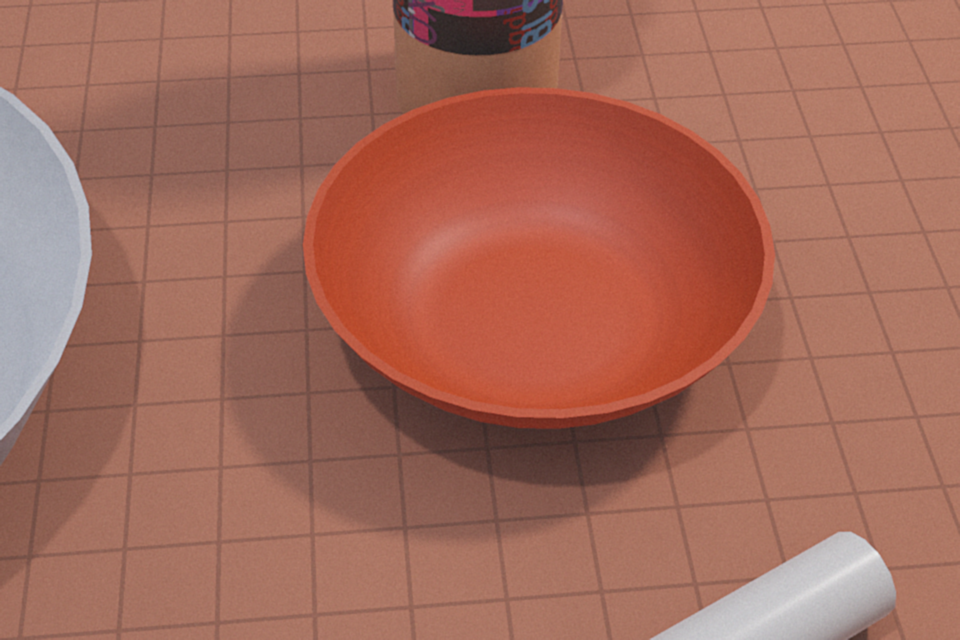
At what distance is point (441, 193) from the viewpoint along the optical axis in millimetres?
502

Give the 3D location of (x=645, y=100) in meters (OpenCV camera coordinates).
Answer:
(0.061, -0.082, 0.560)

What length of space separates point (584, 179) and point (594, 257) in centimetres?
2.8

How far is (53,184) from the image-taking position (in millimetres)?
470

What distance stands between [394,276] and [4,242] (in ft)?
0.423

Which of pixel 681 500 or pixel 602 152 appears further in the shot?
pixel 602 152

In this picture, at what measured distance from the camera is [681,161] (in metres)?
0.491

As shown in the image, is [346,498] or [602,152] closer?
[346,498]

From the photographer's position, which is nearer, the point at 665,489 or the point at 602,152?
the point at 665,489

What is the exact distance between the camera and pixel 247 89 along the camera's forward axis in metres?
0.562

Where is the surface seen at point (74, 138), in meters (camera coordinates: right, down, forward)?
(-0.146, -0.065, 0.542)

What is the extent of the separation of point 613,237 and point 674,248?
0.074 ft

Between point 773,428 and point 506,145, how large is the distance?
0.132m

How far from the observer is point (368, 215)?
1.590 ft

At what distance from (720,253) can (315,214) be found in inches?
5.01

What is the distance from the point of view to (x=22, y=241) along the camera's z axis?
1.589 feet

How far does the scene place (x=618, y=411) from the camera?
412 mm

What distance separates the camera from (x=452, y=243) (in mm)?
500

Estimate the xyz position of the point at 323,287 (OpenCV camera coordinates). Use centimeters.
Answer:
(-4.6, -1.0, 44.3)

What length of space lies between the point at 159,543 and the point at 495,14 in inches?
8.06

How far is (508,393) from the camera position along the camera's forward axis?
0.458 meters
